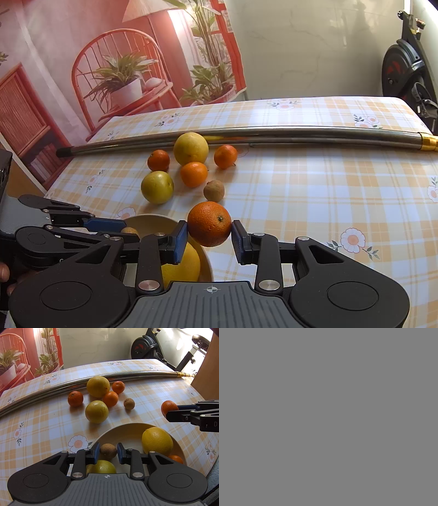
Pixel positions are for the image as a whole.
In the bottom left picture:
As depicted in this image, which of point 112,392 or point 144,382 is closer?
point 112,392

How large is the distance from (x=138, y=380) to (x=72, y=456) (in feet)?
1.080

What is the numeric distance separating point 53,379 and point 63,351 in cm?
99.0

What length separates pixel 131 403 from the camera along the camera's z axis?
234 millimetres

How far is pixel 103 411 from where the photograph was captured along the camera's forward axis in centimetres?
19.8

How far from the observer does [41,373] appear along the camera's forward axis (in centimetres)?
68.9

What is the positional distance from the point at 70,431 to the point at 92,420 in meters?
0.054

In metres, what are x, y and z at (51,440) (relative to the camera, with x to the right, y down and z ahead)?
(-0.118, 0.042, 0.191)

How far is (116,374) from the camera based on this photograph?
0.292m

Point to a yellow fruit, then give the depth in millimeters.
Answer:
[96, 411], 192 millimeters

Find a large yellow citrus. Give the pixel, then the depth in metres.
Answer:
[98,386], 0.229 metres

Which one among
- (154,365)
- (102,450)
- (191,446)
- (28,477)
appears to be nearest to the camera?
(28,477)

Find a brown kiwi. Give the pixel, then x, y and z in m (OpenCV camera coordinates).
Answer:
(108, 450), at (0.001, 0.047, 0.156)

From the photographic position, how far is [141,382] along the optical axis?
0.324 m

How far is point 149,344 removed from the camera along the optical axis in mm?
855

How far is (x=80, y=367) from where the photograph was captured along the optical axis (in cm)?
37.5

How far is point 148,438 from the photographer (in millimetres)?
156

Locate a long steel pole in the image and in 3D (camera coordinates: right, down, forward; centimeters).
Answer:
(57, 386), at (-13.9, -9.6, 25.0)

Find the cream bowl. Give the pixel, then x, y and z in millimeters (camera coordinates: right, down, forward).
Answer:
(127, 430), at (38, 18, 192)

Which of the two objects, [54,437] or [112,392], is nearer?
[54,437]

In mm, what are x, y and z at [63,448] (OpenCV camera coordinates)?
(-87, 53, 184)

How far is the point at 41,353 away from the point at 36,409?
73.3 centimetres

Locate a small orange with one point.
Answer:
(175, 459)
